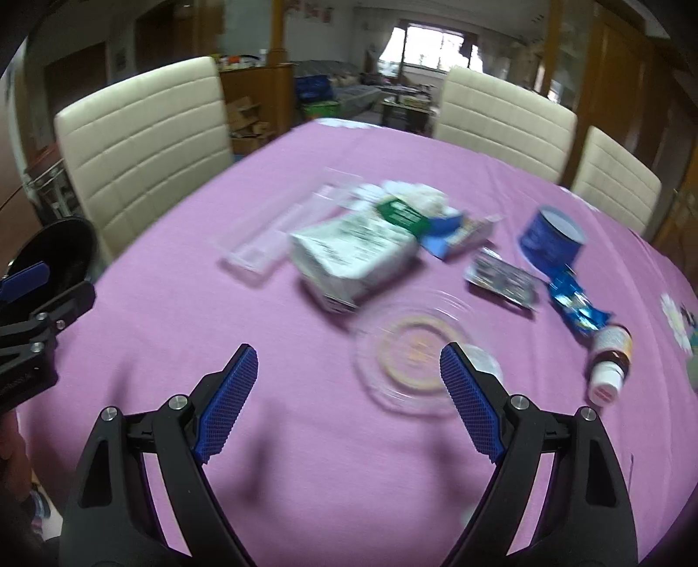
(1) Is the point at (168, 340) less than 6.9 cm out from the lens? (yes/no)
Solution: no
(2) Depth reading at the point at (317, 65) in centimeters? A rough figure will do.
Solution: 319
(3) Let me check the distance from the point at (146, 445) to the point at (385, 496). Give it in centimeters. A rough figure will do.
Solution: 12
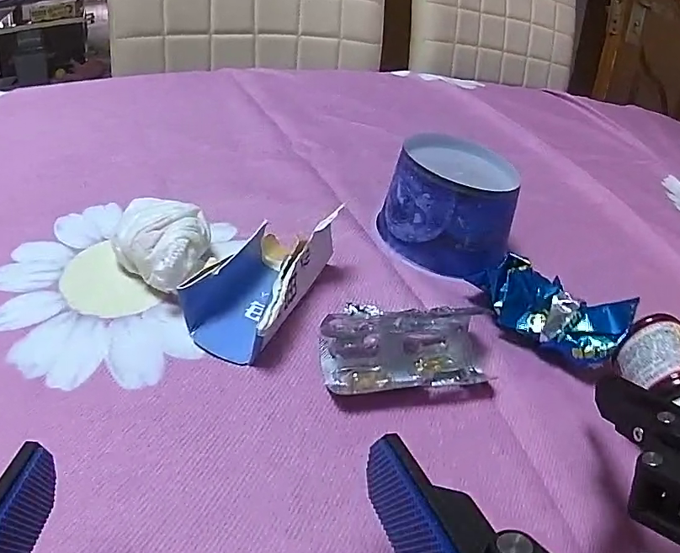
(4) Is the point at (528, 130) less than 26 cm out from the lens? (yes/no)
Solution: no
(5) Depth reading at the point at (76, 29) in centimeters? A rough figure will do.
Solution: 260
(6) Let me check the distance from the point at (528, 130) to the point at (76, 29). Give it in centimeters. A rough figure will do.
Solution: 304
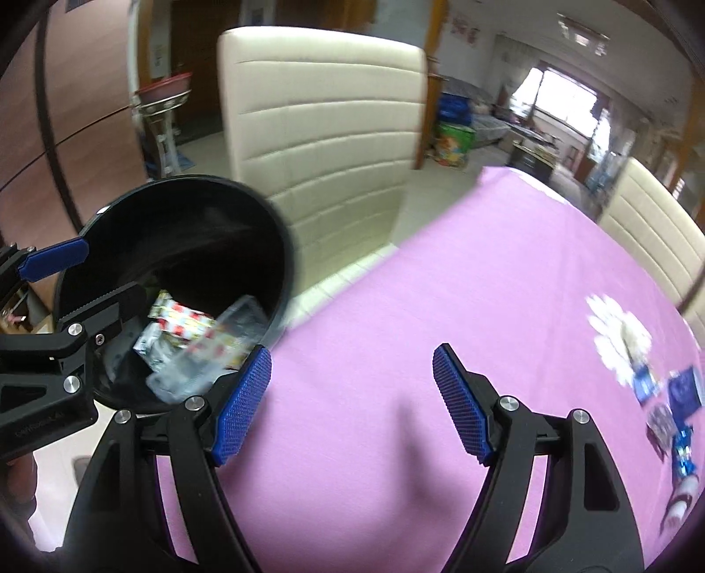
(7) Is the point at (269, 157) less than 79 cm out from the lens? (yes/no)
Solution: yes
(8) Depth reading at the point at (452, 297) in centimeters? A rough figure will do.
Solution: 20
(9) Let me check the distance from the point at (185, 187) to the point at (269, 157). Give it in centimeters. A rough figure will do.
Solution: 13
